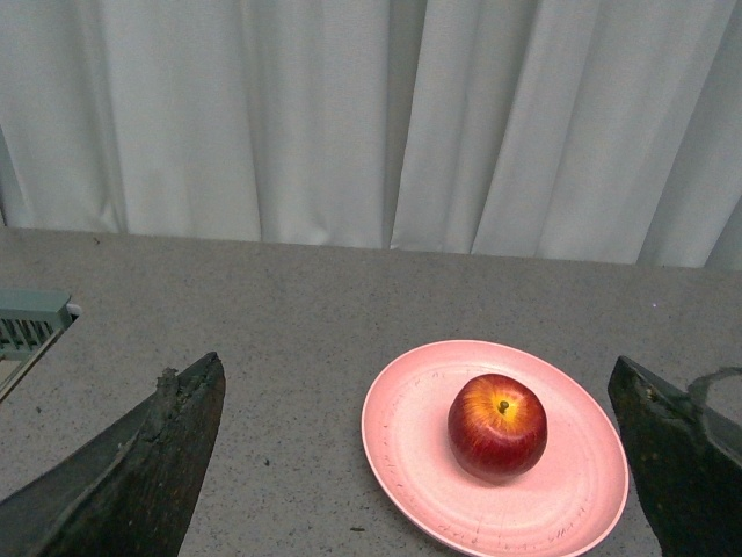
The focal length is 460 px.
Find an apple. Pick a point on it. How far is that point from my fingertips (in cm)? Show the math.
Where the fingertips would meet: at (417, 369), depth ≈ 10.2 cm
Apple: at (497, 424), depth ≈ 34.9 cm
Ahead = object depth - fingertip depth = 34.9 - 10.2 = 24.7 cm
Right of the fingertips ≈ 8.6 cm
Down from the fingertips ≈ 8.6 cm
Total distance = sqrt(ahead^2 + right^2 + down^2) = sqrt(24.7^2 + 8.6^2 + 8.6^2) = 27.5 cm
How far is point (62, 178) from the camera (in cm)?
65.2
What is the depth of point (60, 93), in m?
0.592
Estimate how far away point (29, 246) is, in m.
0.653
